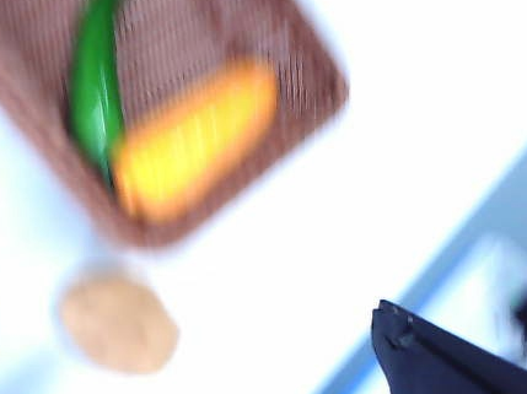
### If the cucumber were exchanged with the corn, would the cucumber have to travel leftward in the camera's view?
no

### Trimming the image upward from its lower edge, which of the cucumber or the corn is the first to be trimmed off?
the corn

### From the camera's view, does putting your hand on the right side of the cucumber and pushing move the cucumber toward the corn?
no

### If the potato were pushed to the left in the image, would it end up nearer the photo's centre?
no

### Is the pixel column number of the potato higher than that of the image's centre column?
no

